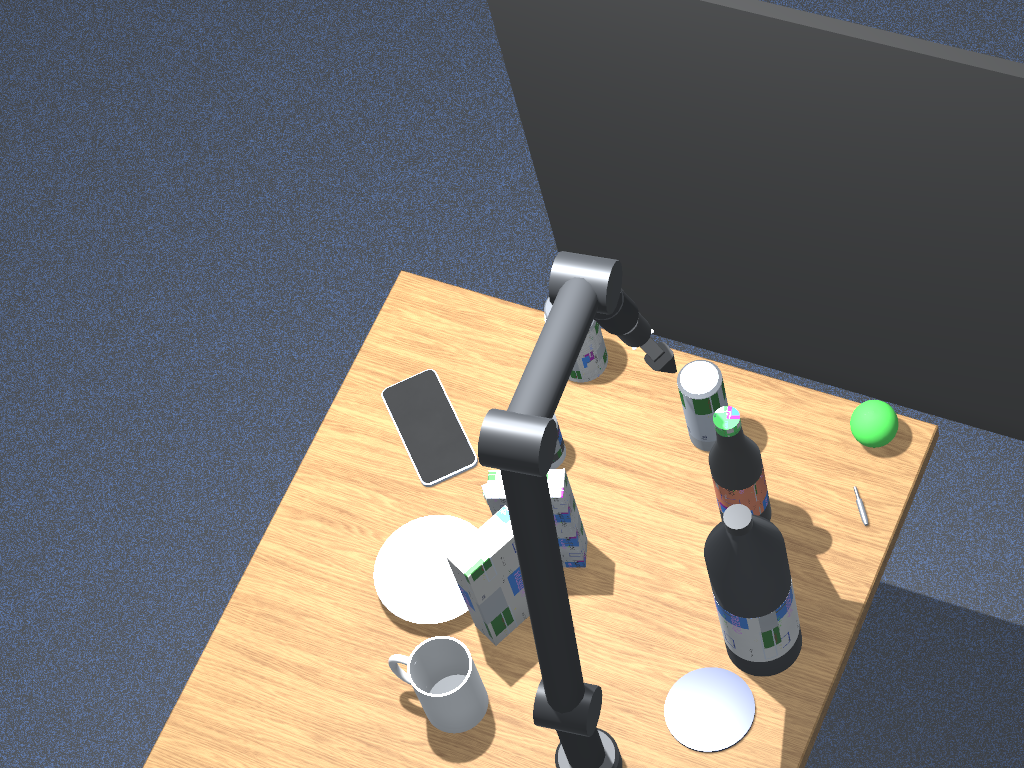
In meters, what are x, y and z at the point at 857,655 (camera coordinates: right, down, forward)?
(0.483, 0.380, 3.771)

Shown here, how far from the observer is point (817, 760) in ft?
12.146

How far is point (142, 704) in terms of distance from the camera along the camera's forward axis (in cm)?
392.3

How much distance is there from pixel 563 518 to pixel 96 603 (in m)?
1.172

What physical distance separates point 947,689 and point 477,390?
856 mm

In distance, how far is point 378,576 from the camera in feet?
10.509

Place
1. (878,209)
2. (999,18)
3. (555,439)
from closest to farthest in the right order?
1. (555,439)
2. (878,209)
3. (999,18)

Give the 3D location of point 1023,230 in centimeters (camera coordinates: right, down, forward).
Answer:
(64.9, -19.5, 342.5)

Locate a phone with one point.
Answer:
[429,428]

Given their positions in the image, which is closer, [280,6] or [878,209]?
[878,209]

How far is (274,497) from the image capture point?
4.062 meters

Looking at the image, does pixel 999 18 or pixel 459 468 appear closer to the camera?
pixel 459 468

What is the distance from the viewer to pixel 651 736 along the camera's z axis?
3064 mm

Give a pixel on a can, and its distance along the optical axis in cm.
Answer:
(701, 400), 313.0 cm

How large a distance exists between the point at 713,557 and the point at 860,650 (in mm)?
947

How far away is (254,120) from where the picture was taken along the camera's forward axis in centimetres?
443.4

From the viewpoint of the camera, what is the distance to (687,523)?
3.194 metres

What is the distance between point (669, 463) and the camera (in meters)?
3.239

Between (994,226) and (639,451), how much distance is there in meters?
0.575
